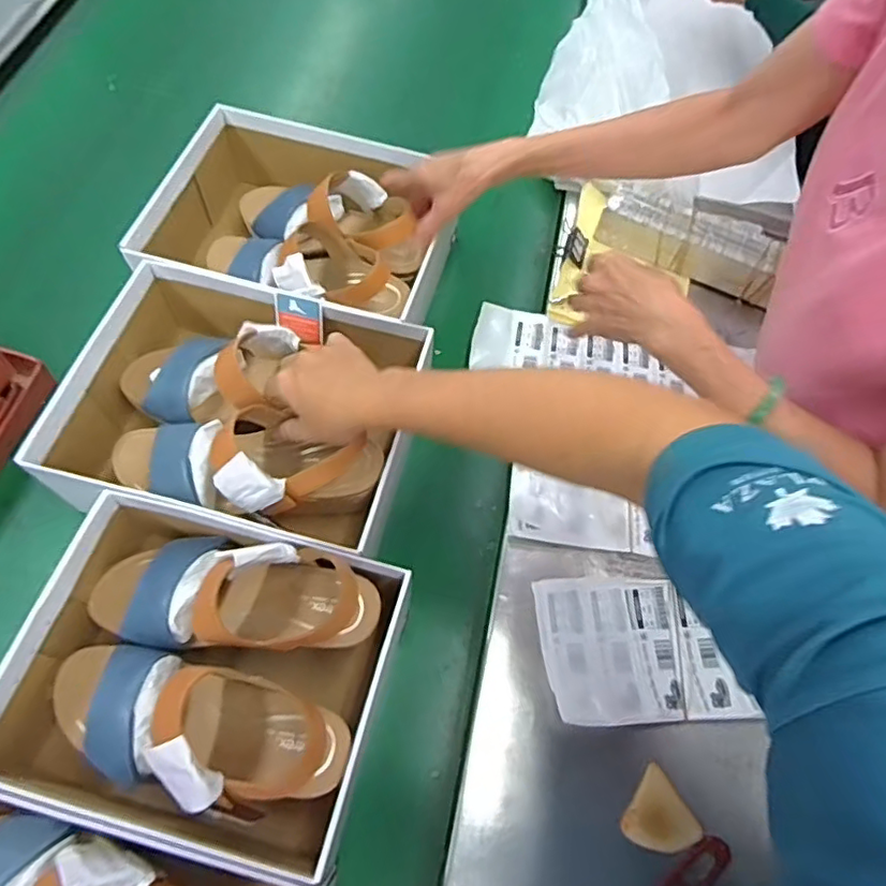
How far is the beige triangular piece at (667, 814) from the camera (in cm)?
50.3
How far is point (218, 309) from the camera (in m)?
0.536
